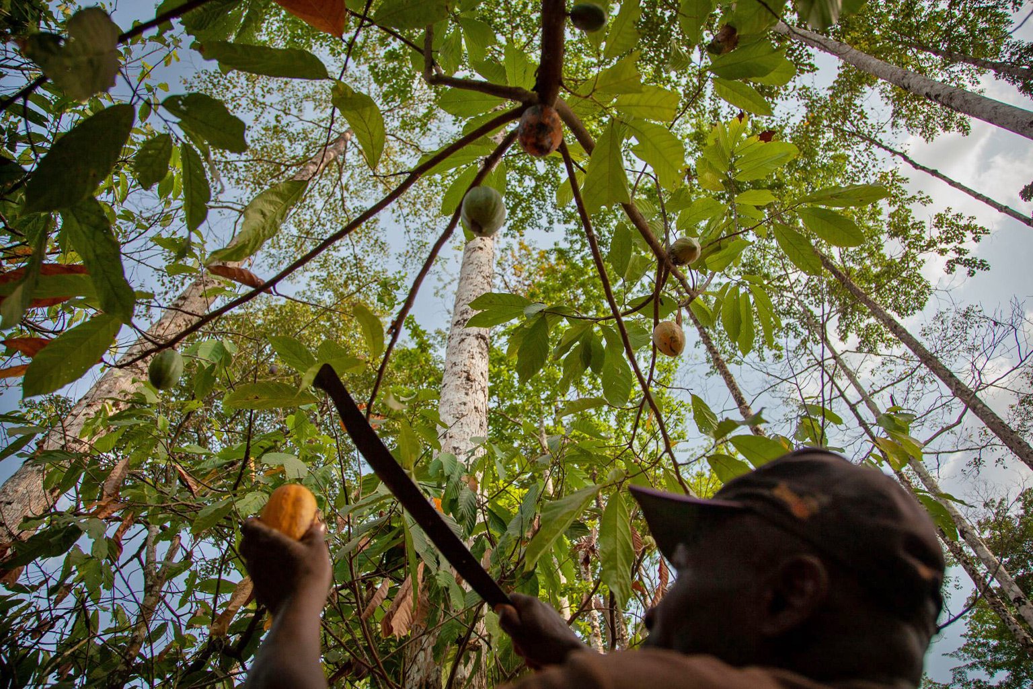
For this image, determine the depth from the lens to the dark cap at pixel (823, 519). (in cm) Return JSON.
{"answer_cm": 51.4}
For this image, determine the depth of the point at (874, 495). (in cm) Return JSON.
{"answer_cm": 52.4}
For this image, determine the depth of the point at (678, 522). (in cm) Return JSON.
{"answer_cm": 58.9}
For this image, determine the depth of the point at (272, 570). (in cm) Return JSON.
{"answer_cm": 57.2}
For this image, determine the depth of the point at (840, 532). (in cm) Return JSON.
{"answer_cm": 50.8}
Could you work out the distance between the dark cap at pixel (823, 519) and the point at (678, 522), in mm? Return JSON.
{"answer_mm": 124}
